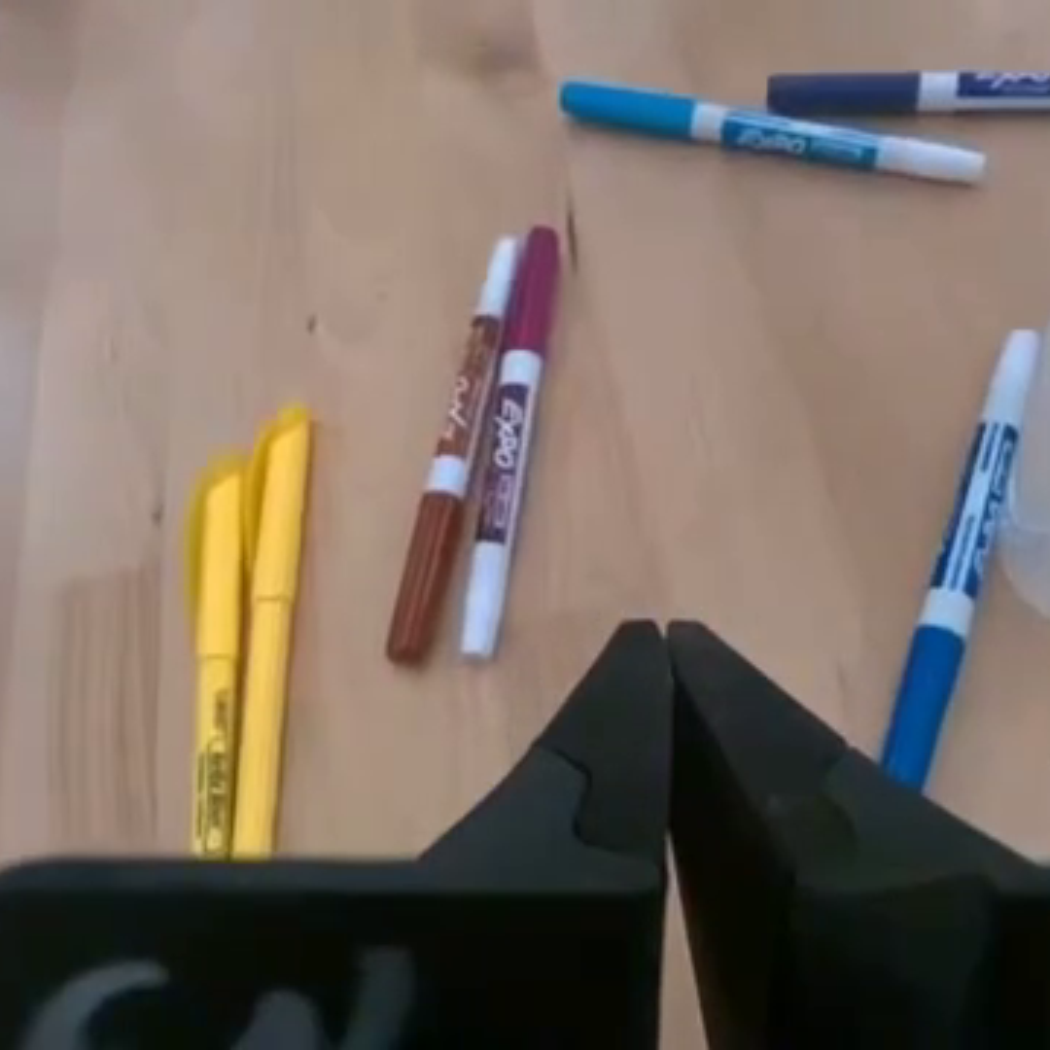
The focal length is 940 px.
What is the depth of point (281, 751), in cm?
24.8
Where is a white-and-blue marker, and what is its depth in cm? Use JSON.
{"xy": [803, 91], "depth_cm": 30.9}
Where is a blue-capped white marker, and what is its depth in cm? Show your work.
Pixel: (643, 112)
Endpoints: (560, 97), (982, 168)
Span in the image = √((982 − 560)² + (168 − 97)²) = 428 px
Actual span ≈ 14.2 cm
Depth = focal length × actual span / span in the image = 940 × 14.2 / 428 = 31.2 cm
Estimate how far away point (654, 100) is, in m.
0.315
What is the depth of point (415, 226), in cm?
32.6
